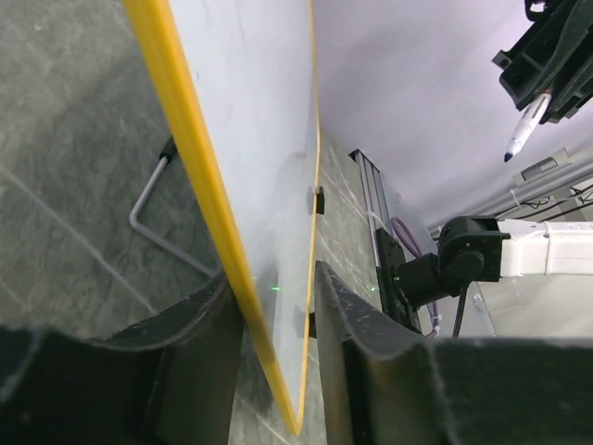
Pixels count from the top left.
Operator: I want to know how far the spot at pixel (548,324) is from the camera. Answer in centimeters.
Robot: 101.3 centimeters
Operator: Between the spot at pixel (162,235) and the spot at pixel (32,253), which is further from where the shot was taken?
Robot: the spot at pixel (162,235)
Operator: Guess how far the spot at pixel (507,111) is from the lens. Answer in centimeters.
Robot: 63.4 centimeters
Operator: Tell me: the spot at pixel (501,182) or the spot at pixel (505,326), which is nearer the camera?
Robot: the spot at pixel (501,182)
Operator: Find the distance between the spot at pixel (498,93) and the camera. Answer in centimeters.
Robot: 60.9 centimeters
